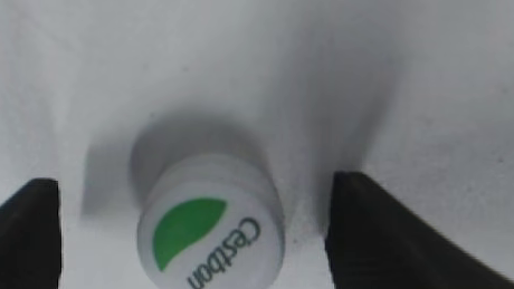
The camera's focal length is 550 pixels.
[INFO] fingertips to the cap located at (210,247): 1.4 centimetres
